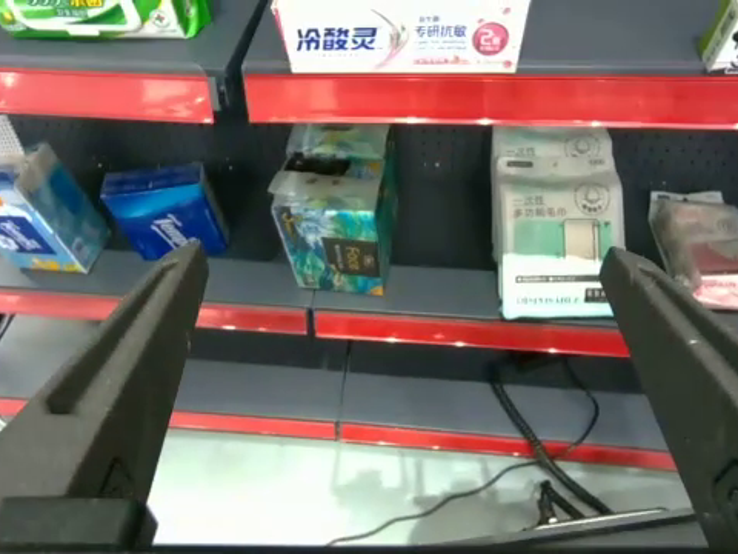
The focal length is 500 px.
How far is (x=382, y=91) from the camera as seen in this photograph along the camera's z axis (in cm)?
43.0

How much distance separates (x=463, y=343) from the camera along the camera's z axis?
0.75 m

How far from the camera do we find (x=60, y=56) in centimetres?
45.9

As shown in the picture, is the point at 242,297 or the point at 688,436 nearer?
the point at 688,436

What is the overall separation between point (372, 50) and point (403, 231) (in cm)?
45.3

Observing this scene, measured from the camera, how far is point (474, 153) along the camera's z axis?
34.32 inches

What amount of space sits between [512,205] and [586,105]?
0.32m

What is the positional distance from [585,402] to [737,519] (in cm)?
107.1

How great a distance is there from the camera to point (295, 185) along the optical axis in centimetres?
63.1

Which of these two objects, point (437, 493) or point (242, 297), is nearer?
point (242, 297)

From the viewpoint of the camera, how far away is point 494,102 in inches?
16.68

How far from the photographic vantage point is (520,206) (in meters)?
0.73

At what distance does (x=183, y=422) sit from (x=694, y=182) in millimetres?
1104

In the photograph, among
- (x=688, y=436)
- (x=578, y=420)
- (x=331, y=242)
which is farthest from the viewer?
(x=578, y=420)

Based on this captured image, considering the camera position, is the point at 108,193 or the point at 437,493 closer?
the point at 108,193

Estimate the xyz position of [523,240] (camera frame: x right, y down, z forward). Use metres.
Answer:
(0.222, -0.051, 0.719)

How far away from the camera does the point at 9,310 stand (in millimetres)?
855

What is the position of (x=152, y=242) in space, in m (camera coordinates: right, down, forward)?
(-0.340, -0.054, 0.799)

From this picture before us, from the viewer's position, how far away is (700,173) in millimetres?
826

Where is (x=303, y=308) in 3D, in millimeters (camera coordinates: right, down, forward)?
(-97, 48, 762)

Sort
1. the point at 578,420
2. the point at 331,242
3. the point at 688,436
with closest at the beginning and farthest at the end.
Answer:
the point at 688,436
the point at 331,242
the point at 578,420

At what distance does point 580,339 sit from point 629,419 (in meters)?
0.44

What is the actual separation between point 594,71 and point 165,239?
2.106 feet
